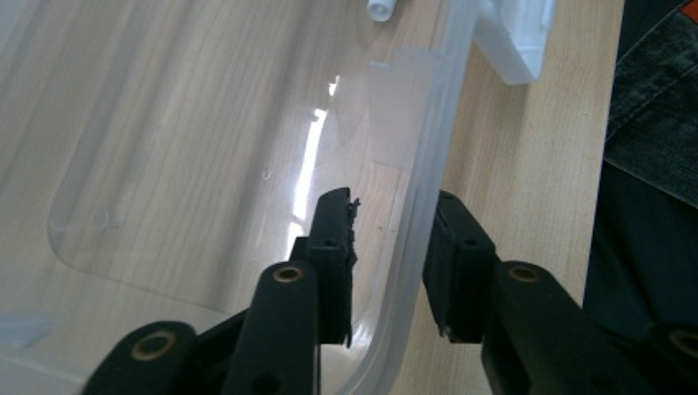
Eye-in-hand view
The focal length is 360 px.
Operator: I'd like the distance from the camera to the spot at pixel 195,153. Tell me briefly.
Robot: 19.4cm or so.
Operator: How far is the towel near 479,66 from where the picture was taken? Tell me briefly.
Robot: I don't see any towel in this image.
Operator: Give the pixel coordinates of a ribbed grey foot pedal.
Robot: There isn't a ribbed grey foot pedal in this view.
Operator: camera to the box wall near 420,214 distance pls
Tell me briefly.
Robot: 8.8cm from the camera.
